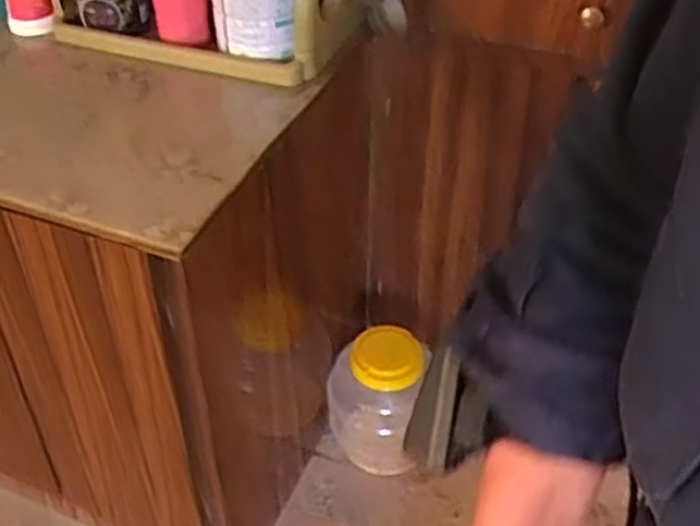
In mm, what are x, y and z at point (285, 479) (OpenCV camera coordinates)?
(-117, 393, 1518)

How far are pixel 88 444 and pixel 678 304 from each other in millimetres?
1042

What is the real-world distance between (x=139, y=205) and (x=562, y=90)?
60.0 cm

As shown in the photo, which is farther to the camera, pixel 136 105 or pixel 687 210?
pixel 136 105

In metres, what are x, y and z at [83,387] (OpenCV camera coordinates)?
(-0.341, 0.159, 1.056)

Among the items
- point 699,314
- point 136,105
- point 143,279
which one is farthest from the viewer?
point 136,105

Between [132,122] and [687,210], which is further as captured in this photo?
[132,122]

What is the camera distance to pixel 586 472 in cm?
42.0

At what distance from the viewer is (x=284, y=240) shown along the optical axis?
1.324m

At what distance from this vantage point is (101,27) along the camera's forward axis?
1070 millimetres

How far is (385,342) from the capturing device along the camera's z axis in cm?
134.7

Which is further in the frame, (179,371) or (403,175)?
(403,175)

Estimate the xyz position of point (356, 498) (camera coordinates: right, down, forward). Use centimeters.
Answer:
(1.0, 39.2, 140.2)

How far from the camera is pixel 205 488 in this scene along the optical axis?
1.128m

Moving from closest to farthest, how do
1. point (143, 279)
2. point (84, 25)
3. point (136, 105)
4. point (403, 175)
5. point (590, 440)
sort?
point (590, 440) < point (143, 279) < point (136, 105) < point (84, 25) < point (403, 175)

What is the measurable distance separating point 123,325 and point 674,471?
79.5cm

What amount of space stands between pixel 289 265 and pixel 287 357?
161 mm

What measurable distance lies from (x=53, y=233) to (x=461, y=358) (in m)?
0.570

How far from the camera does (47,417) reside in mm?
1140

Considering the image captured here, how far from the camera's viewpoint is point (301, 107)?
981 millimetres

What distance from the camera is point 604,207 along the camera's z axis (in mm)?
384

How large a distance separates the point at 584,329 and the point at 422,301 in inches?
41.74

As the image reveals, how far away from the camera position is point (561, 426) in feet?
1.348
